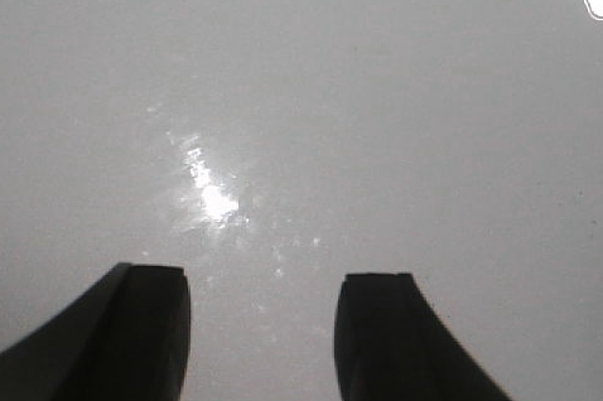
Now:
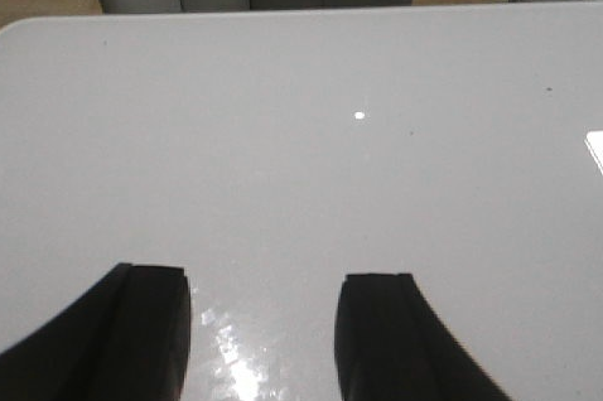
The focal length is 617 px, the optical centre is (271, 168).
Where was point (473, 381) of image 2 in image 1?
on the gripper
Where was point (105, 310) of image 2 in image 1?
on the gripper
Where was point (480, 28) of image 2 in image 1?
out of view
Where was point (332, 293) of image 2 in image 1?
[314, 114]
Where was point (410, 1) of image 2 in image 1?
out of view
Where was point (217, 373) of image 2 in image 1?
[178, 206]
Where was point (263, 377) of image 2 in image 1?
[232, 210]
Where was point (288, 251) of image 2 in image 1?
[262, 65]
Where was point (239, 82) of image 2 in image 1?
out of view
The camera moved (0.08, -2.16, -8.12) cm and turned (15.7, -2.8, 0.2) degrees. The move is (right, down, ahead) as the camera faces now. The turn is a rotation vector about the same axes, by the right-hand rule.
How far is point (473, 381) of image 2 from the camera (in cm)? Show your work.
Match in image 1: it moves with the camera, so can't triangulate
Depth: about 8.6 cm
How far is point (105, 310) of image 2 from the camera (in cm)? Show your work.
Match in image 1: it moves with the camera, so can't triangulate
Depth: about 9.8 cm
